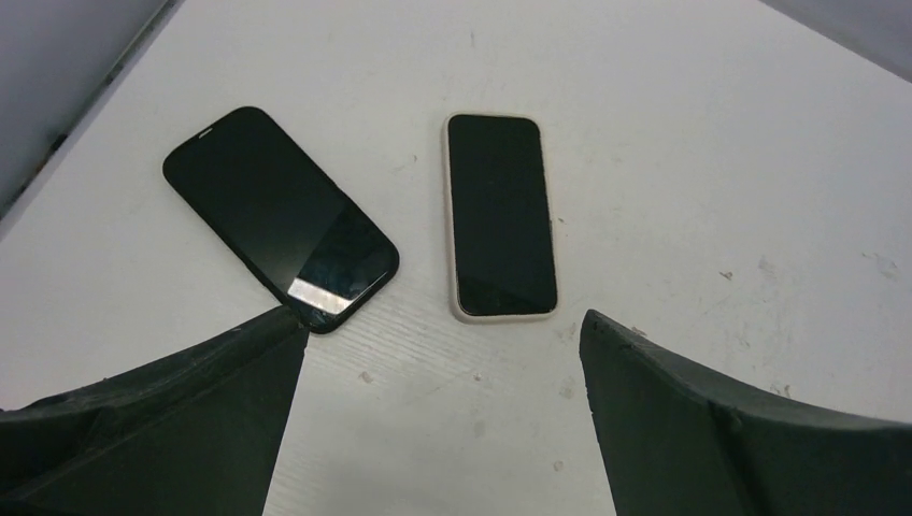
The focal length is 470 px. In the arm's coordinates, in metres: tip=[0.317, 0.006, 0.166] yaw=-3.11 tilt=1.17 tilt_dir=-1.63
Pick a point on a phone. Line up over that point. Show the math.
Phone: at (317, 253)
Spot straight below the gripper: (395, 356)
Error right in the picture ~ -0.053 m
Error up in the picture ~ 0.063 m
Picture right, in the arm's axes = (cos(yaw), sin(yaw)) = (cos(-3.11), sin(-3.11)) = (-1.000, -0.032)
Picture up, in the arm's axes = (-sin(yaw), cos(yaw)) = (0.032, -1.000)
Move = error right * picture right + error up * picture up = -0.053 * (-1.000, -0.032) + 0.063 * (0.032, -1.000) = (0.055, -0.061) m
Goal = tip + move = (0.317, 0.006) + (0.055, -0.061) = (0.372, -0.055) m
Length of the move = sqrt(0.055**2 + (-0.061)**2) = 0.082 m
Lined up to begin with (within 0.02 m)? 0.082 >= 0.02, so no
